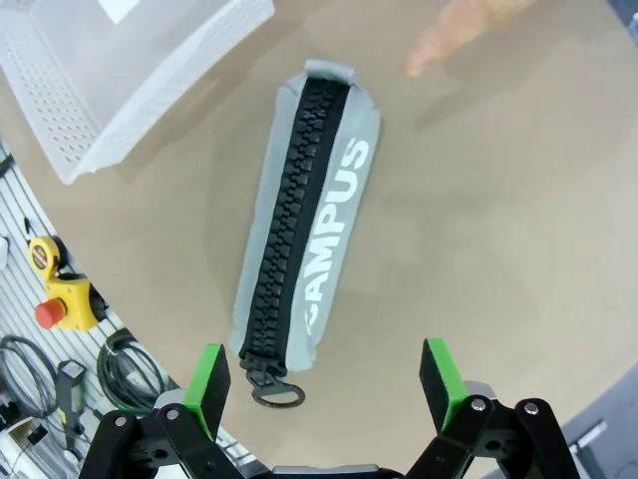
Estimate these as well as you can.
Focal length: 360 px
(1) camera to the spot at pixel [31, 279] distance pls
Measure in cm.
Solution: 49
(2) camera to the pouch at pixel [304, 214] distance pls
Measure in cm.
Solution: 19
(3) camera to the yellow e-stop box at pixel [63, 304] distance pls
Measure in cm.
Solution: 42
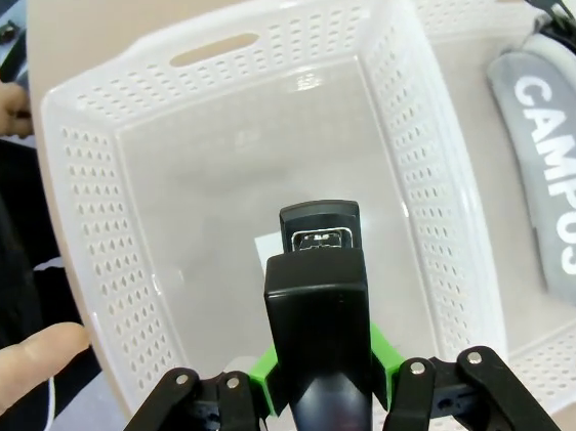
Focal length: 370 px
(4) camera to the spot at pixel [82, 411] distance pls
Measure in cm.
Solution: 119
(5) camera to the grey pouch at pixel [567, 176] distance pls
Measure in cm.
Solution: 21
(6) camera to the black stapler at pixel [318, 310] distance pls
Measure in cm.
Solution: 11
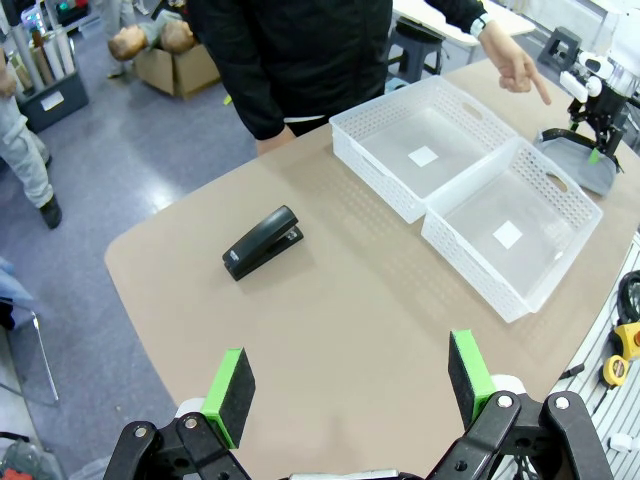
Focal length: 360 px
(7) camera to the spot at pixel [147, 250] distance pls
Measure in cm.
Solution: 51
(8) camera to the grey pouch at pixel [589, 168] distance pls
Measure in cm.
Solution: 62
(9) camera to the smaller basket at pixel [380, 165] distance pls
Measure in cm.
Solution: 52
